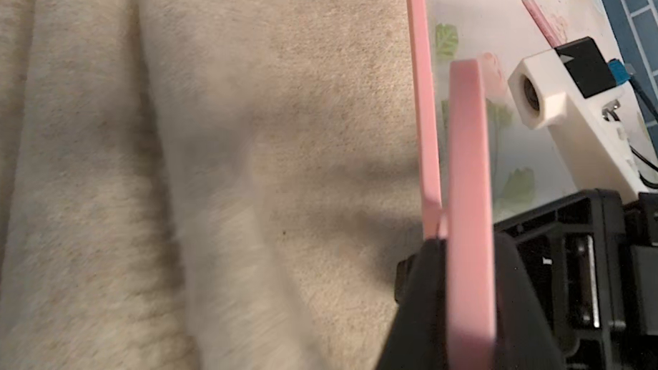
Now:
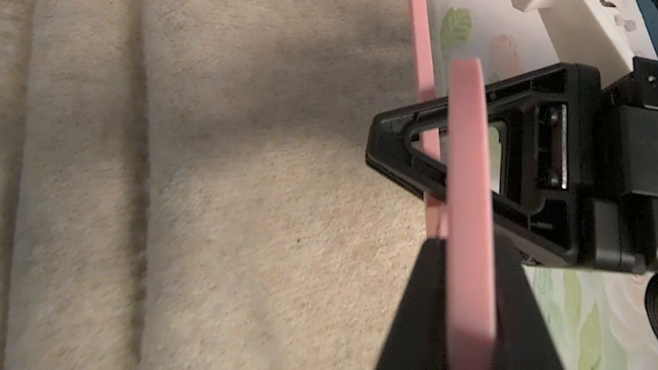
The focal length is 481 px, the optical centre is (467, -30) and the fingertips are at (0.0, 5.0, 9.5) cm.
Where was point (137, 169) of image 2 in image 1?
[137, 161]
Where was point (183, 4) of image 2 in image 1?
out of view
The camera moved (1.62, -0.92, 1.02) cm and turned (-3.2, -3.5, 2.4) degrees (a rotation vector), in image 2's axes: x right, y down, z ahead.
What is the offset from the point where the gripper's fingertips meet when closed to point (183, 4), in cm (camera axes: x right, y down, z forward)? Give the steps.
In image 1: out of view, so can't triangulate
Depth ≈ 23.5 cm
Right of the camera ≈ -13.8 cm
Down from the camera ≈ 1.5 cm
Offset = (right, down, depth) - fingertips = (-13.8, 1.5, 23.5) - (0.0, 5.0, 9.5) = (-13.8, -3.5, 14.0) cm
Between the fingers? no
